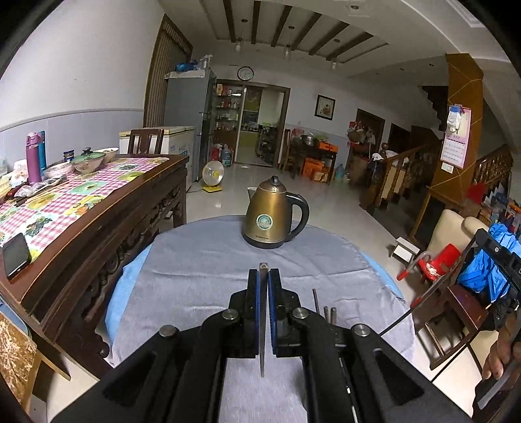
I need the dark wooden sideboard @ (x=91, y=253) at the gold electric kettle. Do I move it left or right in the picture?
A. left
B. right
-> B
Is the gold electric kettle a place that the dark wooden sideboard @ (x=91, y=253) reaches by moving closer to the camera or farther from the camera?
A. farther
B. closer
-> A
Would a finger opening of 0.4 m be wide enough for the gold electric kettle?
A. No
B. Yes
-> B
